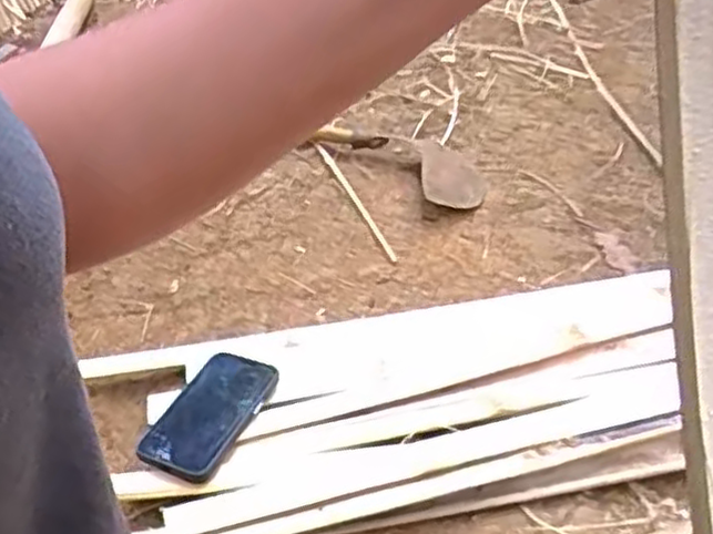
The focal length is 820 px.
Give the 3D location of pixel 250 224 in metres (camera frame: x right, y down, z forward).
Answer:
(-0.142, -0.057, 1.079)

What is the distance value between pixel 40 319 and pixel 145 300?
2.367 ft

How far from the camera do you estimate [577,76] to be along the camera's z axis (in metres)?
1.387

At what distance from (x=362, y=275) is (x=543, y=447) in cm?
32.7

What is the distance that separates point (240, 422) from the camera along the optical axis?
29.08 inches

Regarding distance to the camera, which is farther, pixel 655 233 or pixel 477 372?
pixel 655 233

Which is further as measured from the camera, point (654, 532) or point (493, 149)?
point (493, 149)

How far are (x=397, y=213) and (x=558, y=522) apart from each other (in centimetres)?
50.3

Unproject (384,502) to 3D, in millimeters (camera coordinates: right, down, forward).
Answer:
(21, 188, 663)

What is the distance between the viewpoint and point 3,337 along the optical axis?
0.744 ft

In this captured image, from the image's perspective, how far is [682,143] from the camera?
29.1 cm

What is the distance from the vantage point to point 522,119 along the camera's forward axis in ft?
4.207

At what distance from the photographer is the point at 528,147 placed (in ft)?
3.925

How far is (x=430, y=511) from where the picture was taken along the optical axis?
0.671 m

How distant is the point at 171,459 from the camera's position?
696 millimetres

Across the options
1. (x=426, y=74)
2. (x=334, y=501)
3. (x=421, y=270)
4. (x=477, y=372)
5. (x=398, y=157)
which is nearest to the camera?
(x=334, y=501)

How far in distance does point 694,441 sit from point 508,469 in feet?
1.313

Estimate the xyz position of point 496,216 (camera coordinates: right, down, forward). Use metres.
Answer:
(0.172, -0.063, 1.052)

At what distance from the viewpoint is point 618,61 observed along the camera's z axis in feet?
4.654

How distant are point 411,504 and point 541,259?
40.2 cm

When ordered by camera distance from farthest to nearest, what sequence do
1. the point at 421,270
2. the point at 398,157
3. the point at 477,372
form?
the point at 398,157
the point at 421,270
the point at 477,372

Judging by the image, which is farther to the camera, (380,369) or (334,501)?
(380,369)

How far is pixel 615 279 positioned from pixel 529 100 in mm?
498
